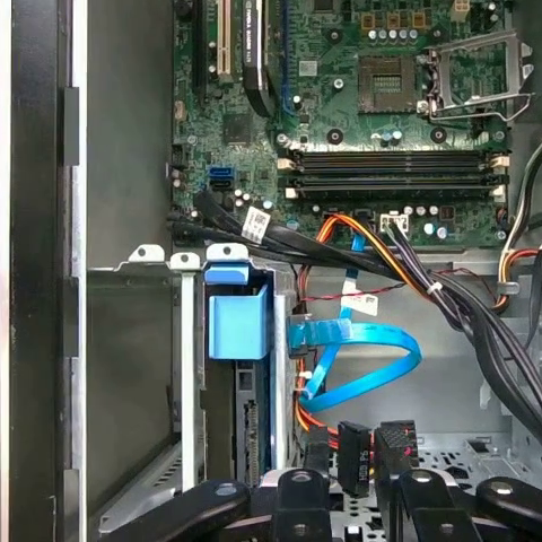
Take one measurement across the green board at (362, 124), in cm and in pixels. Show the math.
Actual size ~ 24.0 cm
Edge pixels: (174, 124), (504, 124)
Apparent size = 504 - 174 = 330 px
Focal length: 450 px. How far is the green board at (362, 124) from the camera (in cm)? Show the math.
Distance from the camera = focal length * actual size / apparent size = 450 * 24.0 / 330 = 32.7 cm
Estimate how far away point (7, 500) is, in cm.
17.3
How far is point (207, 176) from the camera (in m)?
0.328
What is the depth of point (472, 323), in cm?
25.5
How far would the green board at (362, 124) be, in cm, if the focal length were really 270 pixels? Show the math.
Distance from the camera = focal length * actual size / apparent size = 270 * 24.0 / 330 = 19.6 cm
